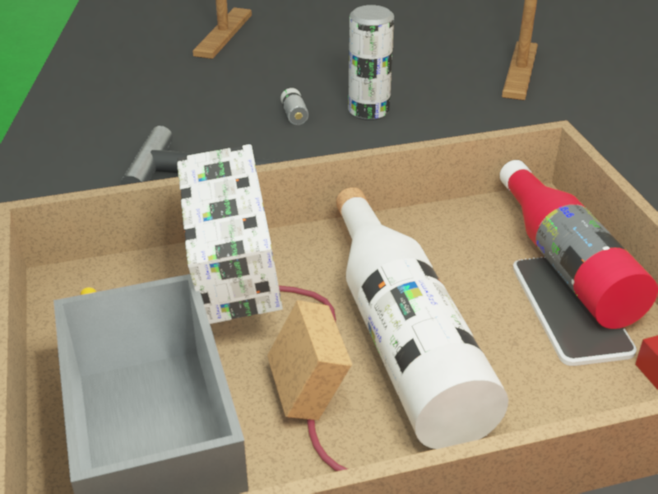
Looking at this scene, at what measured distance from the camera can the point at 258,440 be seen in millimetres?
697

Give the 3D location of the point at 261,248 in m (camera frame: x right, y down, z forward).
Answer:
(-0.054, 0.001, 0.691)

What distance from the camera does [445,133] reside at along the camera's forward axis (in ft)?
3.554

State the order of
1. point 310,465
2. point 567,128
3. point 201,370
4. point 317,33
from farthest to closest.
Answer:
point 317,33, point 567,128, point 201,370, point 310,465

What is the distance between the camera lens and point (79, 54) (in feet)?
4.135

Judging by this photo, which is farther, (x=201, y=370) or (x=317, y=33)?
(x=317, y=33)

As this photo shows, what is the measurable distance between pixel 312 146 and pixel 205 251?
1.297 ft

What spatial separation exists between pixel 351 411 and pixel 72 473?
242 mm

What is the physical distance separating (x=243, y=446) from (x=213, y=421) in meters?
0.123

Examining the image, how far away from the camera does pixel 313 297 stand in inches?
32.63

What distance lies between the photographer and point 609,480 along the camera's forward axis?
0.661 meters

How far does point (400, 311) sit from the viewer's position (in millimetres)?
713

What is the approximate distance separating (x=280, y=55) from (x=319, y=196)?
0.415 metres

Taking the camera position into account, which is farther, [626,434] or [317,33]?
[317,33]

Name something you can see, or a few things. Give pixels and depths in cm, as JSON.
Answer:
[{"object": "can", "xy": [370, 62], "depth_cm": 105.6}, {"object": "battery", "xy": [294, 106], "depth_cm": 108.6}]

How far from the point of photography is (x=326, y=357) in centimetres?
66.9

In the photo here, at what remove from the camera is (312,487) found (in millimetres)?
574

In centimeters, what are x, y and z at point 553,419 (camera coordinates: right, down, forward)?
(18.4, 14.1, 71.4)
